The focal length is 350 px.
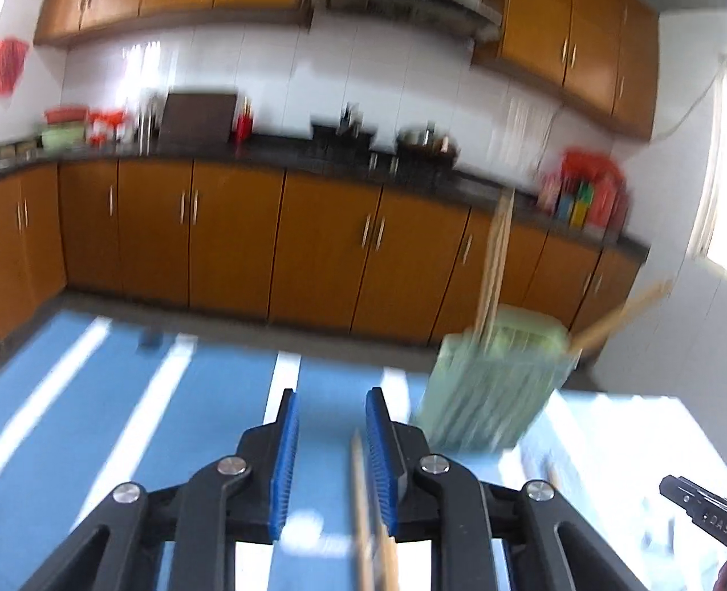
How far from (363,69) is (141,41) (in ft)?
4.318

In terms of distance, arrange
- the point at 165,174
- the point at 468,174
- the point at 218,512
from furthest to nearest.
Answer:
the point at 468,174
the point at 165,174
the point at 218,512

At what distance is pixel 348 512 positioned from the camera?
0.252 metres

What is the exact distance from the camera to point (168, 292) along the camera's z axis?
1425 mm

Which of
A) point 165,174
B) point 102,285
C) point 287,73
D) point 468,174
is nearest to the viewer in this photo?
point 165,174

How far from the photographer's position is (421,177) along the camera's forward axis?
1.478m

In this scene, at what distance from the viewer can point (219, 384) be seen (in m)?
0.349

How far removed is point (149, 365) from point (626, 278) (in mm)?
2087

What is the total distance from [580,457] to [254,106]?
1.918 m

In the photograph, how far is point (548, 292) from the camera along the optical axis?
1544 mm

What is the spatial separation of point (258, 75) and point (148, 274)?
1159 millimetres

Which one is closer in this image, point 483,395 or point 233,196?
point 483,395

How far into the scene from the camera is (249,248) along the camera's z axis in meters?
1.363

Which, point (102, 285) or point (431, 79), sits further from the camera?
point (431, 79)

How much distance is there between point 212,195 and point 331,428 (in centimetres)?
119.3

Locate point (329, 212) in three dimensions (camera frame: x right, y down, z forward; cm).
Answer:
(-12.9, -32.1, 132.2)

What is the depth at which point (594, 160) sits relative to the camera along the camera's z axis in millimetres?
1646

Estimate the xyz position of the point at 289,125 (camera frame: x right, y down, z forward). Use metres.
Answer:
(-0.367, -0.897, 1.656)

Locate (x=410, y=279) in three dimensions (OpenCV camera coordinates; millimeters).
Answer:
(201, -70, 1481)

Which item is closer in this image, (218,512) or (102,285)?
(218,512)

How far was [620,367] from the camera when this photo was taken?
156.0 centimetres

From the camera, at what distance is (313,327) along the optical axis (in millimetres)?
1559

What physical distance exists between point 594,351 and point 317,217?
68.50 inches
